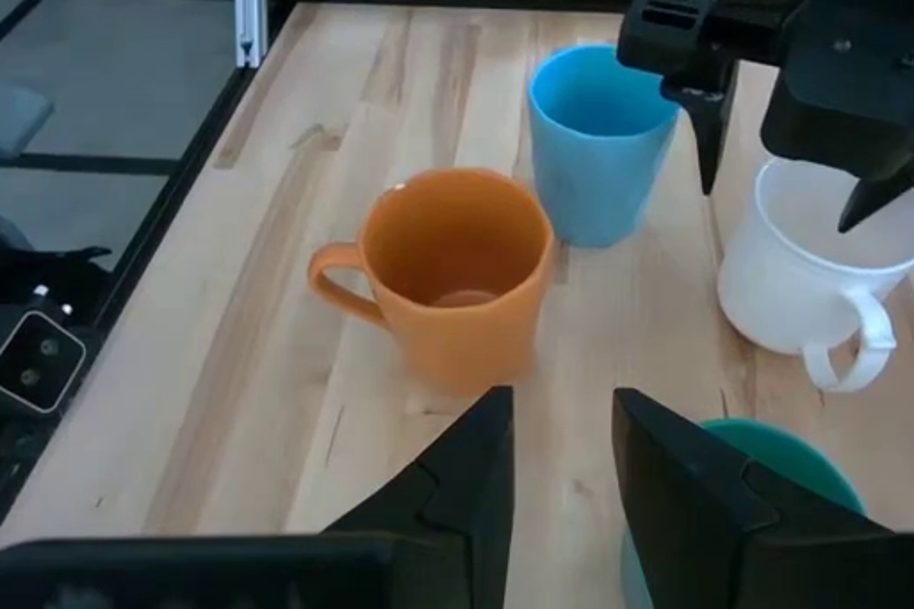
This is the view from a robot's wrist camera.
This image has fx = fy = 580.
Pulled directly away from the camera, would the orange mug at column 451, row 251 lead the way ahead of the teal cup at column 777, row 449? Yes
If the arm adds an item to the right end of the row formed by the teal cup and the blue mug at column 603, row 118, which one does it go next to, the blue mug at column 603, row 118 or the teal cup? The teal cup
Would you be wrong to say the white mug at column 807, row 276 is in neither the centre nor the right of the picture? Yes
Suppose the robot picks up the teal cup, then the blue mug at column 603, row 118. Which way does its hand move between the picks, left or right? Left
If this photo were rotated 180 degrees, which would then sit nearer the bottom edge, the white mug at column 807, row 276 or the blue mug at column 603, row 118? The blue mug
